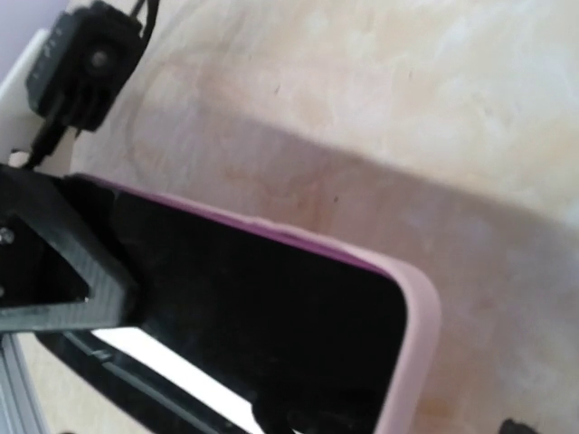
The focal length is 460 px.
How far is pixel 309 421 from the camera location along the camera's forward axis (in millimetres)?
104

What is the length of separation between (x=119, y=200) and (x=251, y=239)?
57 millimetres

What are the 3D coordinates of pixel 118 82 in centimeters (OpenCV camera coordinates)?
(-7.2, -5.8, 18.9)

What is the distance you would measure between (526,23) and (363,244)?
9.6 centimetres

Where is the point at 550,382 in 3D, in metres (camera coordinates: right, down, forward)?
(0.072, 0.045, 0.111)

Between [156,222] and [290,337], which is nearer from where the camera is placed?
[290,337]

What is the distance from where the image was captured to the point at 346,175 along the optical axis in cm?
17.8

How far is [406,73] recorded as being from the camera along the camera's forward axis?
169 mm

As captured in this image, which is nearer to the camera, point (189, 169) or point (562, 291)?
point (562, 291)

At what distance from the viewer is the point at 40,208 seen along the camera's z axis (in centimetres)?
15.2

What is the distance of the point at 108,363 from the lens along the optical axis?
144 millimetres

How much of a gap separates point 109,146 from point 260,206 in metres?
0.197

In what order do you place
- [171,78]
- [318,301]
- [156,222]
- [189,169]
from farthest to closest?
[171,78]
[189,169]
[156,222]
[318,301]

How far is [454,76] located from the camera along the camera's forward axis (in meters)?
0.154

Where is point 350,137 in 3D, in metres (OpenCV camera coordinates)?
(0.026, -0.032, 0.181)

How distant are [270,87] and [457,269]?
0.133 meters

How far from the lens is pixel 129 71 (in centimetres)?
19.1

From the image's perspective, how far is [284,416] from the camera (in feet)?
0.352

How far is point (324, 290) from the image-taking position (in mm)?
108

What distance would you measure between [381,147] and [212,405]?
0.108 metres

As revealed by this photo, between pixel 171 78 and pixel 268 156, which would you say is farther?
pixel 171 78

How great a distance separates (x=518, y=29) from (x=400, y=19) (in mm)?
52

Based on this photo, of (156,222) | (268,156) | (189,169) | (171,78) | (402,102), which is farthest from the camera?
(171,78)
